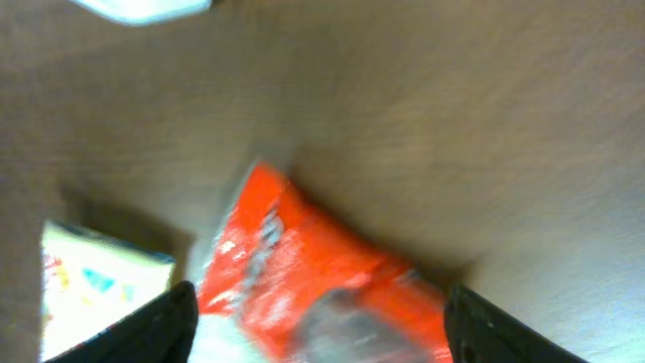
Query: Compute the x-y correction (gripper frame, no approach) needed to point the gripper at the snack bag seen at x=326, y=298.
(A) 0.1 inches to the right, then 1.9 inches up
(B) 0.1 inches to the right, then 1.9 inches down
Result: (B)
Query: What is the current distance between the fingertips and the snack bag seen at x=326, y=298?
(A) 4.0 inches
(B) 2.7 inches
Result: (B)
